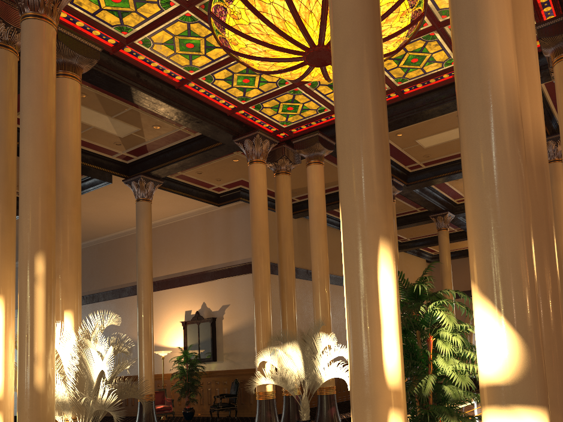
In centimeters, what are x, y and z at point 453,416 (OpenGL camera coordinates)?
(118, -137, -326)

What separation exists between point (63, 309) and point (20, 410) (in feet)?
5.30

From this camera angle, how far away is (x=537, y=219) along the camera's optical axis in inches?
134

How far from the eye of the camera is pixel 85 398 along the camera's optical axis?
5.53 m

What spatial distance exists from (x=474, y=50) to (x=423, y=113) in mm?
7212

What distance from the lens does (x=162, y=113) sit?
32.0 feet

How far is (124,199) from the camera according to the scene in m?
15.5

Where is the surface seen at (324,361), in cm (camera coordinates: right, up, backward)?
(81, -273, -919)

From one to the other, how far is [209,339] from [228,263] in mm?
2315

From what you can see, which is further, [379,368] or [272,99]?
[272,99]

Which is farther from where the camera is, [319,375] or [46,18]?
[319,375]

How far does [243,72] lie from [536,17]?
14.7 ft

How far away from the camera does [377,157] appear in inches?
133

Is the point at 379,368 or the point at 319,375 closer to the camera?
the point at 379,368

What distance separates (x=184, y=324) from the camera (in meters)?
15.8

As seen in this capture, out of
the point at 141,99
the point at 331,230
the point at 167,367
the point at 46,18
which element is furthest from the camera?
the point at 331,230

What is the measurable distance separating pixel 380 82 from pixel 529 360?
2007mm

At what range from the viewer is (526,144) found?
3.56 metres

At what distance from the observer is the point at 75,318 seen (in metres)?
6.65

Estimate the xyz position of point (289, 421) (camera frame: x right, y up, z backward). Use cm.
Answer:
(20, -408, -965)

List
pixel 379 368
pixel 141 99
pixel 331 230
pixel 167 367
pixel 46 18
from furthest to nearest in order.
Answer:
pixel 331 230
pixel 167 367
pixel 141 99
pixel 46 18
pixel 379 368

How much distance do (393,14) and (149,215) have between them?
738cm

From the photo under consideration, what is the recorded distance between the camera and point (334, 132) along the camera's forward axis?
11.0m
